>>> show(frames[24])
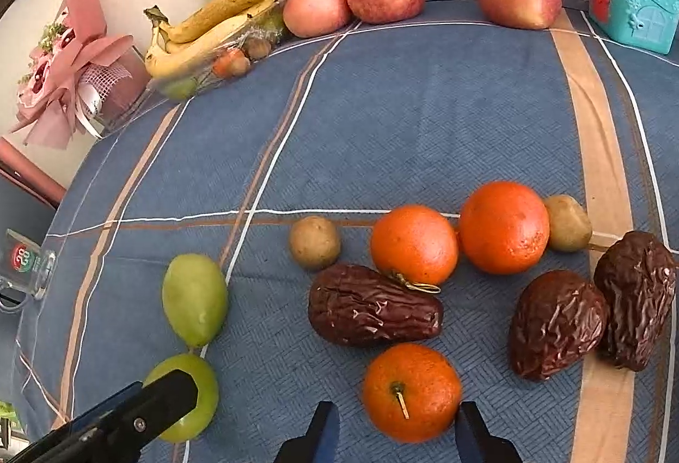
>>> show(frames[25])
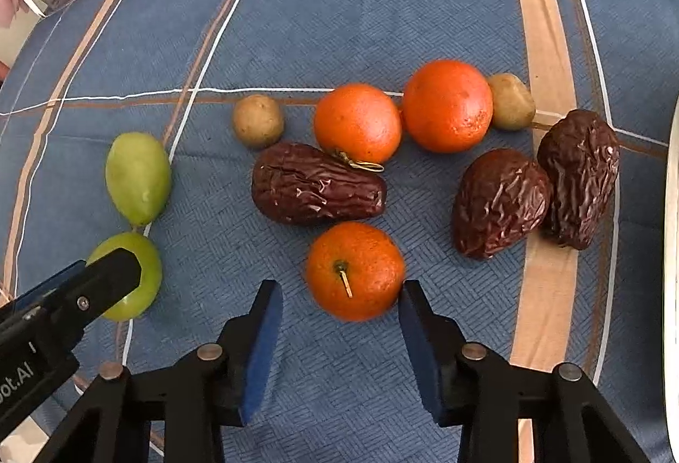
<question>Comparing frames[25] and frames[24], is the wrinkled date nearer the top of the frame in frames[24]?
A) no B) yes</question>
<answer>A</answer>
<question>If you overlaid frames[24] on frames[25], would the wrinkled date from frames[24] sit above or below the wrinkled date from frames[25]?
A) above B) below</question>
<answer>B</answer>
